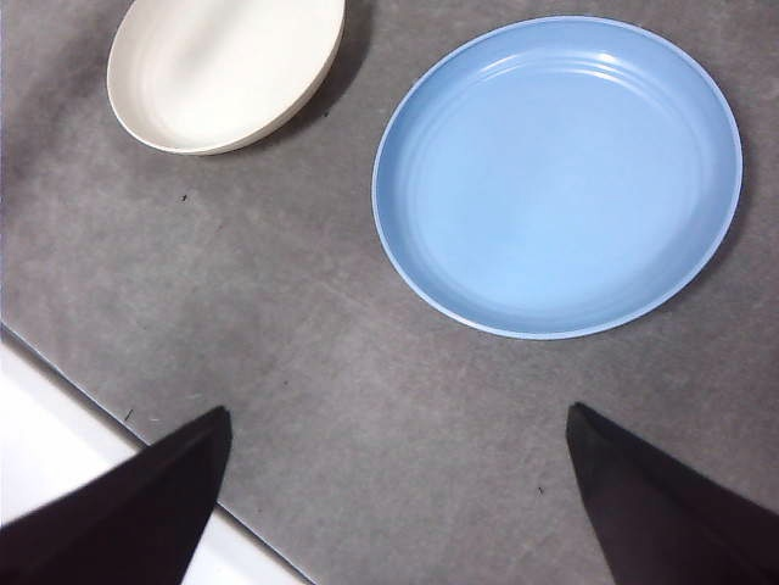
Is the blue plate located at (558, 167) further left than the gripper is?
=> no
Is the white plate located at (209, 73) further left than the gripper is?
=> yes
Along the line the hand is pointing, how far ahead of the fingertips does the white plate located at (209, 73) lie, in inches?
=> 14 in or so.
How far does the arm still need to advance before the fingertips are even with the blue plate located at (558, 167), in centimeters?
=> 23 cm more.
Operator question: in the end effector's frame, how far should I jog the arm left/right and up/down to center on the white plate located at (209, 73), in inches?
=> Move 6 in left and 3 in up.
